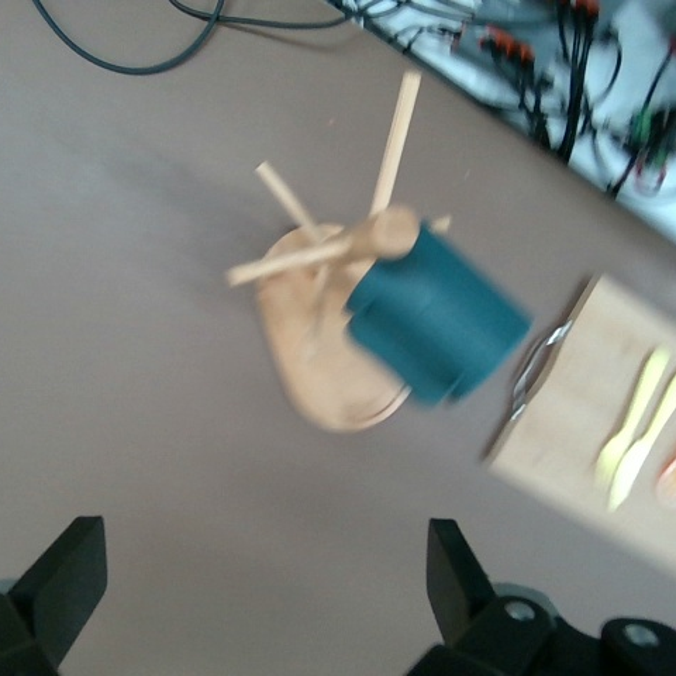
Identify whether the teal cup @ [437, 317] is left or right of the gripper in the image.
right
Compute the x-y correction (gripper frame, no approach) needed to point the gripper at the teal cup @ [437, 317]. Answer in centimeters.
It's 9 cm right and 6 cm up.
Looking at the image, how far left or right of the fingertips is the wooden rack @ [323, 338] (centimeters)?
Looks like 3 cm right.
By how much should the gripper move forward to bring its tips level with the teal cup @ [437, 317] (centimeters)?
17 cm or so.
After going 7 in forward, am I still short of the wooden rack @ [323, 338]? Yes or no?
yes
